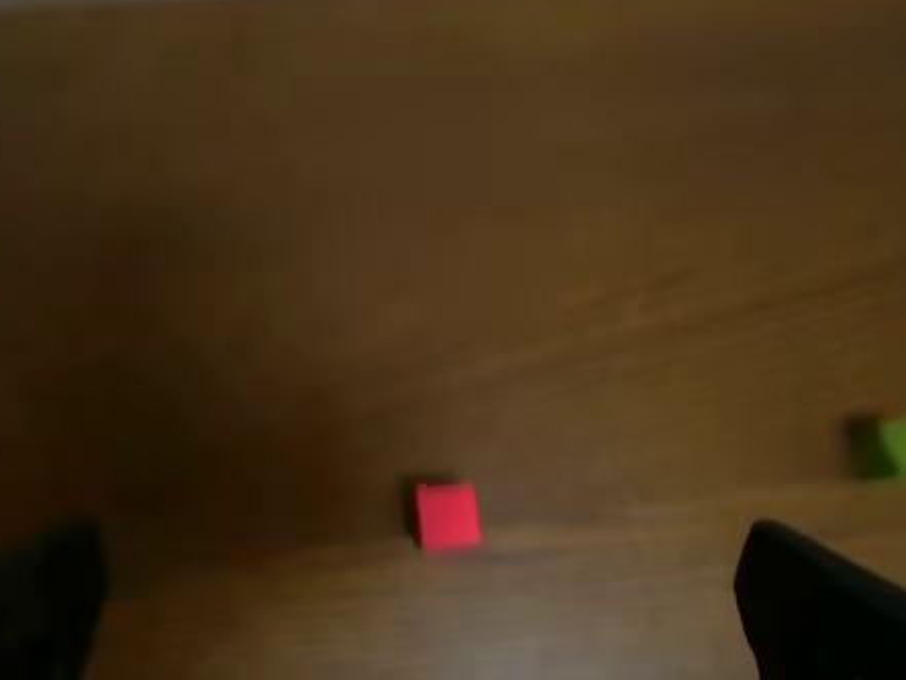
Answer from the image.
1. Before I do anything, I need to know how wide the red cube at <447, 499> is.
approximately 1.1 inches
2. Please give distance of the red cube at <447, 499> from the green cube at <900, 452>.
approximately 8.8 inches
